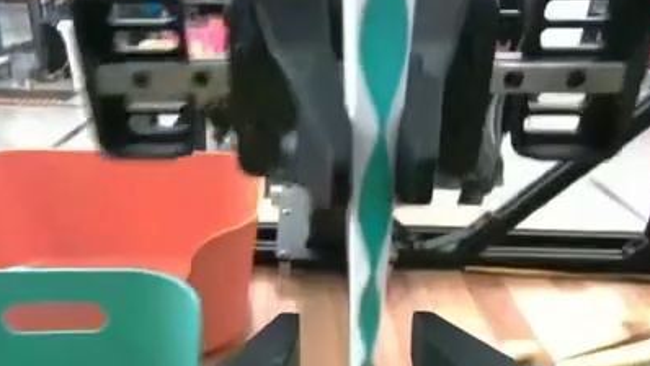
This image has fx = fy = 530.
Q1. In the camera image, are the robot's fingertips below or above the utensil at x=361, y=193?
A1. below

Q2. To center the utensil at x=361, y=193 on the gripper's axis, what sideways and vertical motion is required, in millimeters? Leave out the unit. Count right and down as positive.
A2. 0, -27

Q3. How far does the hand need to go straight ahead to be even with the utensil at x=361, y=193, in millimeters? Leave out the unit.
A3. 14

